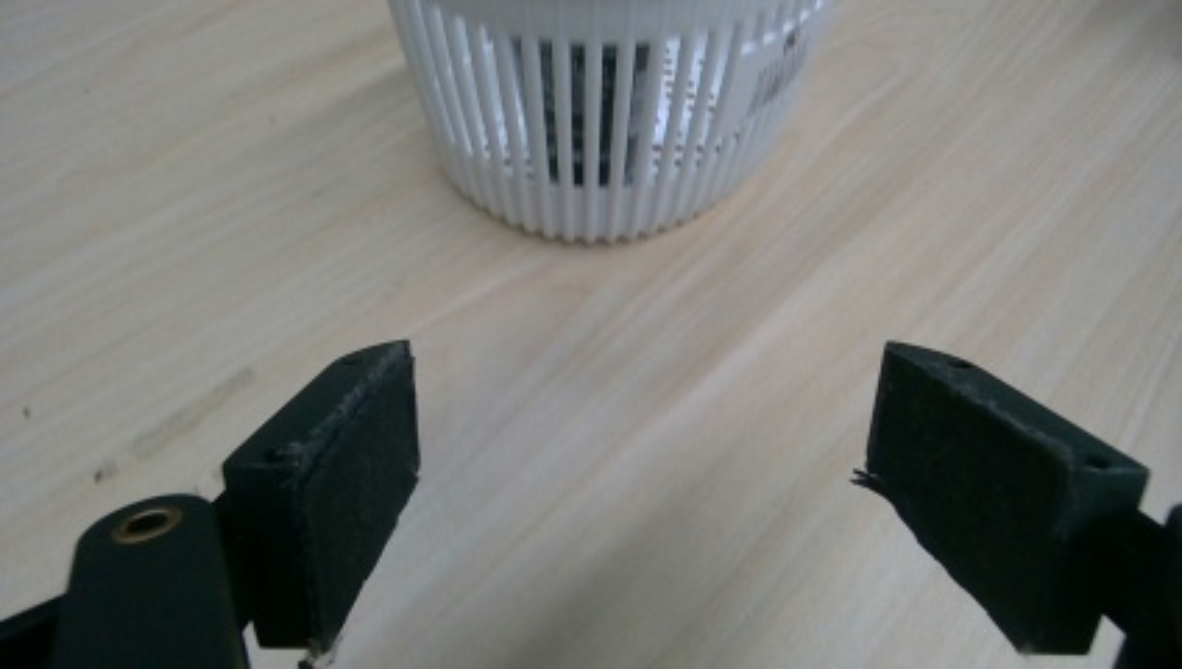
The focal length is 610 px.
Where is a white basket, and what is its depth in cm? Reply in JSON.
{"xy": [606, 104], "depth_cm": 16.9}
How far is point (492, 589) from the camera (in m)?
0.161
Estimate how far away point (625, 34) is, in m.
0.148
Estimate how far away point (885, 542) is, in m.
0.169
